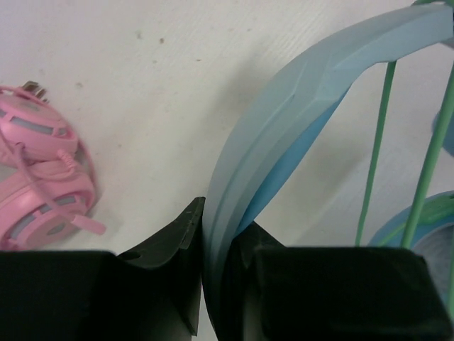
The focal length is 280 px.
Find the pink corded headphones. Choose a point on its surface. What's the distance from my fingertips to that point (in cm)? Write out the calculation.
Where the fingertips would meet: pixel (218, 204), depth: about 14.9 cm
Pink corded headphones: pixel (47, 197), depth: about 23.2 cm
Ahead = object depth - fingertip depth = 23.2 - 14.9 = 8.3 cm
Right of the fingertips: about -14.8 cm
Down from the fingertips: about 0.3 cm
Distance = sqrt(ahead^2 + right^2 + down^2) = sqrt(8.3^2 + (-14.8)^2 + 0.3^2) = 17.0 cm
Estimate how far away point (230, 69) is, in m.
0.31
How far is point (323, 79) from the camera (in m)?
0.08
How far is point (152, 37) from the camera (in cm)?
31.0
